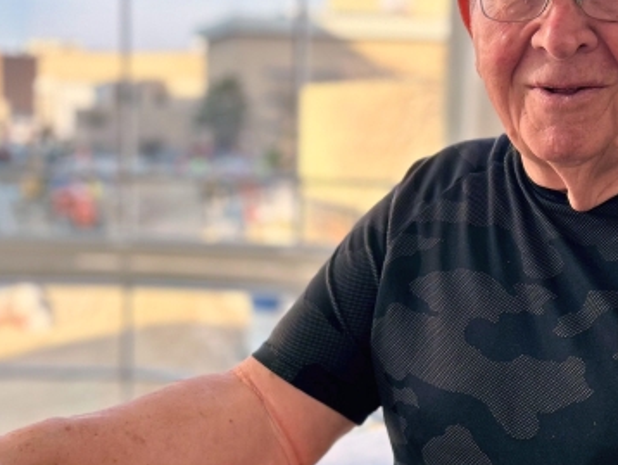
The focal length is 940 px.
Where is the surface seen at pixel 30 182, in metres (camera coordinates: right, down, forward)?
(-2.60, -0.47, 8.72)

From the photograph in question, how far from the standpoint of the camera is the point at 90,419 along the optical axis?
1179mm

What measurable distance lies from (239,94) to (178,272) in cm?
172

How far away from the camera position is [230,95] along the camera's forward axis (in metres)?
8.57

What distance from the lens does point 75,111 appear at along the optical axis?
8.71 metres

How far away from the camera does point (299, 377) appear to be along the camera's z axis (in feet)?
4.22

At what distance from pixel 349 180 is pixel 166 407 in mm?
7339

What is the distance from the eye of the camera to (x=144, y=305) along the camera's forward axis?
885 cm

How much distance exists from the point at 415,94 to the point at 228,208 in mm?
1971

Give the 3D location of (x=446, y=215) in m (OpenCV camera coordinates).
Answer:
(0.19, -0.02, 1.28)

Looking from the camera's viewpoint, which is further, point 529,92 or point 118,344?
point 118,344

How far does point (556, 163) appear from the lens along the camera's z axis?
1175mm

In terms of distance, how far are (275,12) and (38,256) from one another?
10.2ft

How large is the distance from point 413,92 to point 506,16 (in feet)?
23.8

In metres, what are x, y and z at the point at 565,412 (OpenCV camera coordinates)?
(0.30, 0.21, 1.11)

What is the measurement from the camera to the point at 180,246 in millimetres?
8568

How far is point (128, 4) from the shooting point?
335 inches

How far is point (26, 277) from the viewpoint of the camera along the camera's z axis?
871 cm

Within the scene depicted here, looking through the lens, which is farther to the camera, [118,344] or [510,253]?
[118,344]

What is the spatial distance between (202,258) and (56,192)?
152 centimetres

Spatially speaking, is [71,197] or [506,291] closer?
[506,291]
